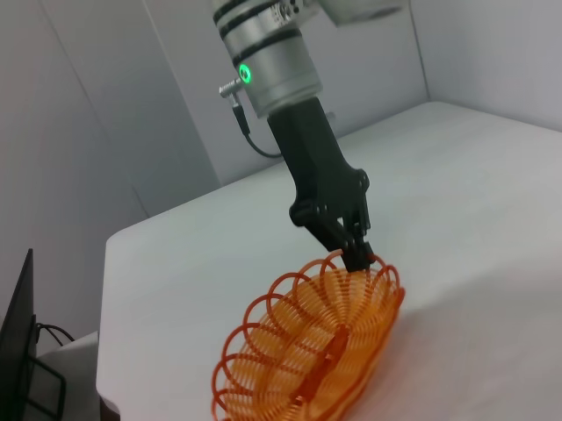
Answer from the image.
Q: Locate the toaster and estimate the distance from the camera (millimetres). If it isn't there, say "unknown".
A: unknown
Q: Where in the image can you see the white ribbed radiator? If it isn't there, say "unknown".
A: unknown
Q: Locate the basket with one point. If it isn't there, say "unknown".
A: (307, 352)
Q: the depth at point (13, 237)?
A: Approximately 1237 mm.
Q: How much distance separates the camera from point (464, 353)?
A: Approximately 390 mm.
